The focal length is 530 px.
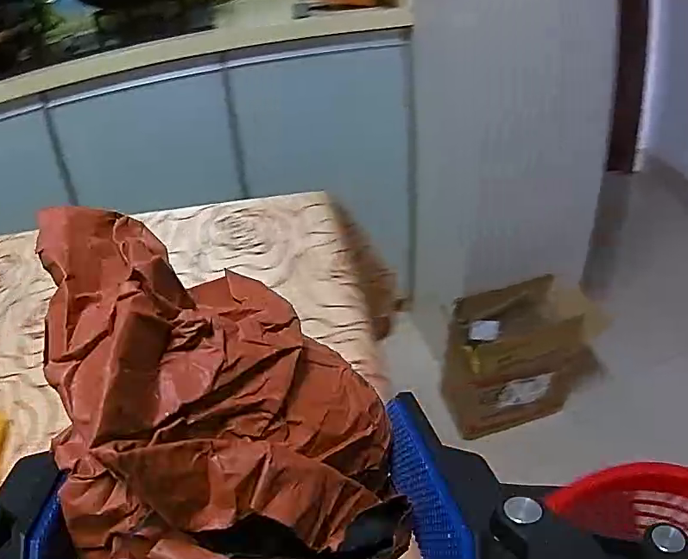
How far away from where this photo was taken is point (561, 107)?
0.884m

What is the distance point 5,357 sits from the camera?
358 mm

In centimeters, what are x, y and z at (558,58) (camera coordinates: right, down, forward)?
(39.2, -37.9, 82.6)

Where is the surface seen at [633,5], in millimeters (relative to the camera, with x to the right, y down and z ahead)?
(1222, -1071, 1713)

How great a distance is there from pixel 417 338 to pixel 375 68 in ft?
2.203

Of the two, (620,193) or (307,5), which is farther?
(620,193)

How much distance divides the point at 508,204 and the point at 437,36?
338 mm

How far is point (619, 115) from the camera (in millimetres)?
1985

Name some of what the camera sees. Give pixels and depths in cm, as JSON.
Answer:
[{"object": "crumpled brown paper wad", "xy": [204, 409], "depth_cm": 8.5}, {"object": "cardboard box", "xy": [519, 352], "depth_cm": 99.8}]

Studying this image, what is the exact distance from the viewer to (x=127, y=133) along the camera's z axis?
0.963 meters

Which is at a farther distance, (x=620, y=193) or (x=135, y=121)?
(x=620, y=193)

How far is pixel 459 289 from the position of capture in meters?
1.097

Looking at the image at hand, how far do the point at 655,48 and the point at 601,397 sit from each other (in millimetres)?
1602

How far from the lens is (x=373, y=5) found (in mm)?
1021

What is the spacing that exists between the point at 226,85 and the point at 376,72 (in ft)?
1.010

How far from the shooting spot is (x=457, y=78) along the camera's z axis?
0.885 metres

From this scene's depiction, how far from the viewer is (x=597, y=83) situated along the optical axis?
87.2 cm

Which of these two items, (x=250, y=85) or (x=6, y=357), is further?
(x=250, y=85)
